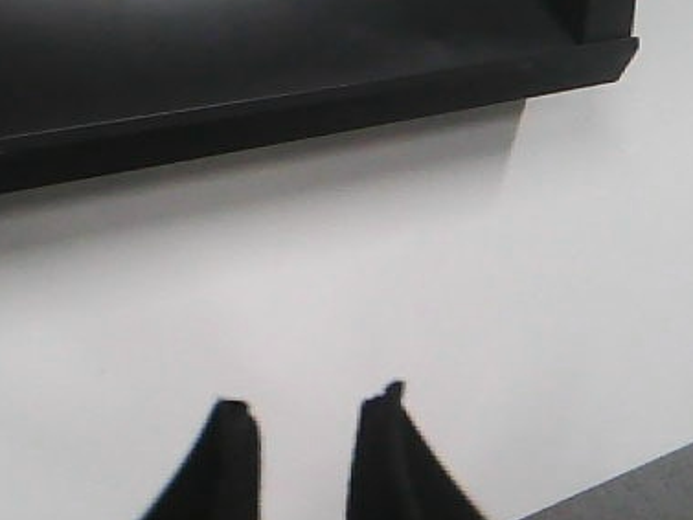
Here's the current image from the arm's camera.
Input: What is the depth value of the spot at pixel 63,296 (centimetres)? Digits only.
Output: 42.8
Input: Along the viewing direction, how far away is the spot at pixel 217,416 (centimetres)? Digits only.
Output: 10.3
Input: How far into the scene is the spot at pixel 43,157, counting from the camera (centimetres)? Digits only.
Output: 32.6
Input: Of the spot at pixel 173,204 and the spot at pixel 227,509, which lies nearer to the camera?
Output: spot at pixel 227,509
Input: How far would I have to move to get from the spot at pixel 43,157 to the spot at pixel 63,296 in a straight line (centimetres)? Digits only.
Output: 11.9
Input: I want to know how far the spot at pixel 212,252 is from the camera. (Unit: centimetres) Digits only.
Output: 46.3
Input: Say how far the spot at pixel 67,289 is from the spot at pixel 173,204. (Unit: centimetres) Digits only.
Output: 6.5
